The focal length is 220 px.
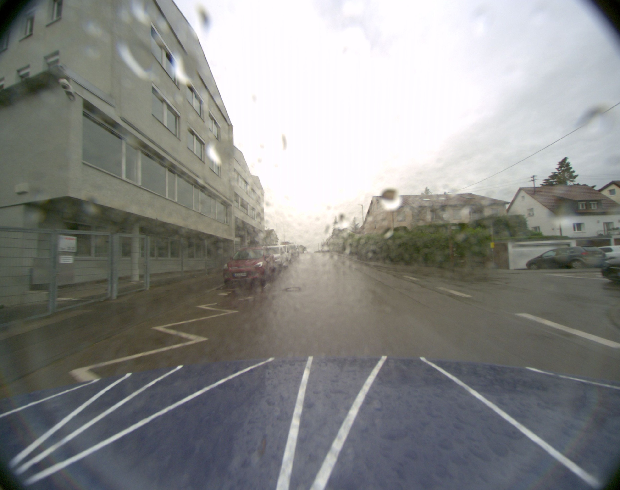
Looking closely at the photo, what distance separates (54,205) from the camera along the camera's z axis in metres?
7.24

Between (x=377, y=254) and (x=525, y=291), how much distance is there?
13764mm

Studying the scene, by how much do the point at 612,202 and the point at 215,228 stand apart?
183 feet

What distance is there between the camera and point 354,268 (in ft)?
52.3

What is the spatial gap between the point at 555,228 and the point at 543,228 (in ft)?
4.67

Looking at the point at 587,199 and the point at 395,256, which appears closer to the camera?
the point at 395,256

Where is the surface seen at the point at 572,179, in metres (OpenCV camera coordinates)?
(52.76, -13.79, 44.00)

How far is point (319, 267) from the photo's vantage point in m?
17.1

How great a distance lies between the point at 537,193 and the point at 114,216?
4753 centimetres

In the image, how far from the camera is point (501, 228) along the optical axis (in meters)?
20.8

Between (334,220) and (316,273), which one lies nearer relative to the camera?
(316,273)

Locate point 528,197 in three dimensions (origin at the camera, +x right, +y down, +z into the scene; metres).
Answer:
(31.97, -7.38, 31.96)

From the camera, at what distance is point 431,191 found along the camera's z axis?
55.1m

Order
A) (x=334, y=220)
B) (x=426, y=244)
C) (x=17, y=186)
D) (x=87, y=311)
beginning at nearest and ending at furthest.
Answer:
(x=87, y=311) < (x=17, y=186) < (x=426, y=244) < (x=334, y=220)

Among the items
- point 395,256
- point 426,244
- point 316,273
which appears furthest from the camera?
point 395,256

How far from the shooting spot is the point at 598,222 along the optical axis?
2861cm

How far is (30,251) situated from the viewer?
24.7 ft

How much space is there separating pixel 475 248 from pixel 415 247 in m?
3.30

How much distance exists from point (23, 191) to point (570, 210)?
49.2 meters

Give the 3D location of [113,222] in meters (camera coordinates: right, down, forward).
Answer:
(-9.49, -1.18, 10.44)

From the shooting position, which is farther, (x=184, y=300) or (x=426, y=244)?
(x=426, y=244)

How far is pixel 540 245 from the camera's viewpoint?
57.3 feet

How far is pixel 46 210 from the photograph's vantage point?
779 centimetres
